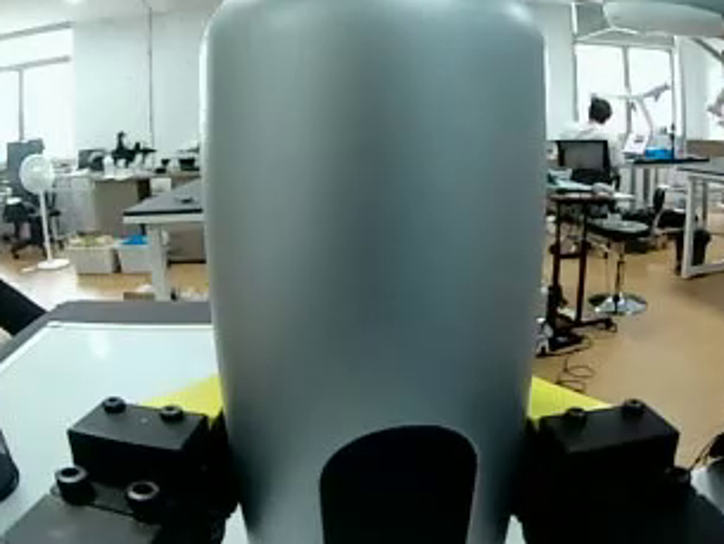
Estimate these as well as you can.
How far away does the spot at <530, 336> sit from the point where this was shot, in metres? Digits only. 0.082
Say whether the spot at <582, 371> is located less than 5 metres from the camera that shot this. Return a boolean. True
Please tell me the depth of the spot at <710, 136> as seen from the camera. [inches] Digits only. 184.3
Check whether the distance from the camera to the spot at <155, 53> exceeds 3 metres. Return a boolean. True
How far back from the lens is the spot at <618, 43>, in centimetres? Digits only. 468.7
